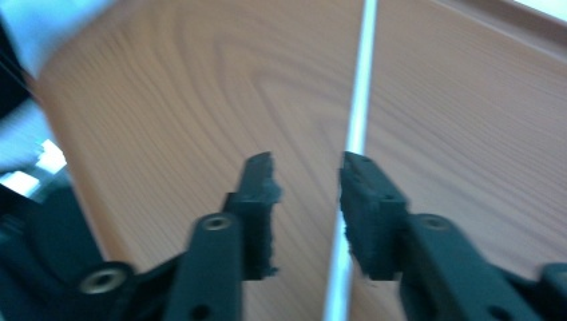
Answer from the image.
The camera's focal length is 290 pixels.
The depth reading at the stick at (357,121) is 16.7 centimeters.
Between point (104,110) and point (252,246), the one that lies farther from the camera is point (104,110).
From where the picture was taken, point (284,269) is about 14.6 centimeters away.
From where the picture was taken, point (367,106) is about 16.9 centimeters away.
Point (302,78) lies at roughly 18.8 centimeters from the camera.
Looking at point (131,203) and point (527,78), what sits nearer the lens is point (527,78).
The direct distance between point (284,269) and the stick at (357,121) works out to 9.1 centimeters.
